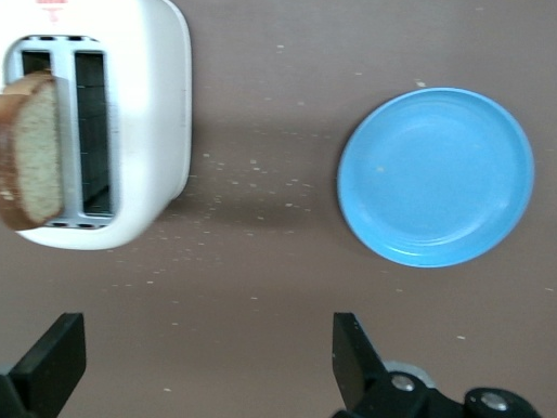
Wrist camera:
In the camera view, which side of the white toaster seen at (x=146, y=115), right or left, faces away from the gripper? Answer: left
Where would you grab the blue plate seen at (x=436, y=175), its left or right side, to pull it out toward the nearest side edge of the image? Answer: right
Does the part of the blue plate seen at (x=436, y=175) lie within pixel columns 0 to width / 2? Answer: no
If the white toaster seen at (x=146, y=115) must end up exactly halfway across the photo, which way does it travel, right or left? Answer: right
